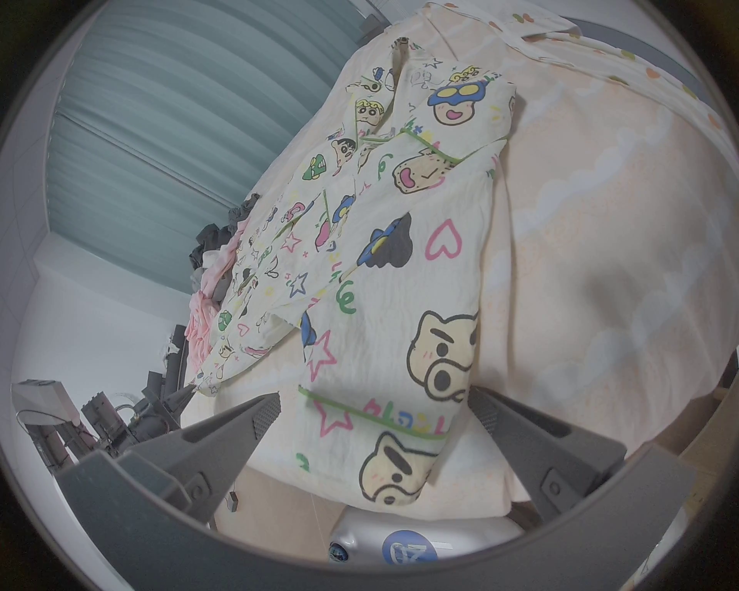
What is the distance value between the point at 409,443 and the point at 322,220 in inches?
8.17

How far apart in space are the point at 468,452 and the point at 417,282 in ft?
0.279

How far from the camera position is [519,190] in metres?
0.093

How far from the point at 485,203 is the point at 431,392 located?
94 millimetres

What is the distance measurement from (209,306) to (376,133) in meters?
0.574

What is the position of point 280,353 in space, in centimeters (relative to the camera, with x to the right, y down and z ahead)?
(-9.2, 6.0, 19.2)

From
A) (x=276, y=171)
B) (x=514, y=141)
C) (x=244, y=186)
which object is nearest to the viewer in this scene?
(x=514, y=141)

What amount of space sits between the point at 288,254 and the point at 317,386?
174 millimetres

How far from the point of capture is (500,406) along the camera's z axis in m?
0.060

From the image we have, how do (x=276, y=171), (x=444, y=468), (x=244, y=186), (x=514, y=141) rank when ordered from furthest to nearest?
(x=244, y=186), (x=276, y=171), (x=514, y=141), (x=444, y=468)

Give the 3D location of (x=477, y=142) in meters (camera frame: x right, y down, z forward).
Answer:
(0.070, -0.100, 0.100)

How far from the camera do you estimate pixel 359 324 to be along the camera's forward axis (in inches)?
4.29

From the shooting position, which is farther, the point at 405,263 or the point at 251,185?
the point at 251,185

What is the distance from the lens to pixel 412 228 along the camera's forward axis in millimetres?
107

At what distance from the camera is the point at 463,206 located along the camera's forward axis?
91 mm

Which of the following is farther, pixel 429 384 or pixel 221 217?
pixel 221 217

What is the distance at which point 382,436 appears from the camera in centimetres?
7.8

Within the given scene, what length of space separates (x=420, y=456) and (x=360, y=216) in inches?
5.92

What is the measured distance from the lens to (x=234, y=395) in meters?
0.250

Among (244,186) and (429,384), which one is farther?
(244,186)

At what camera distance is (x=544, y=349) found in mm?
67

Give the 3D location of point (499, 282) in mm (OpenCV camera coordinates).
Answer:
(59, -6, 81)

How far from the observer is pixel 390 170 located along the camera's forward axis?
0.423ft
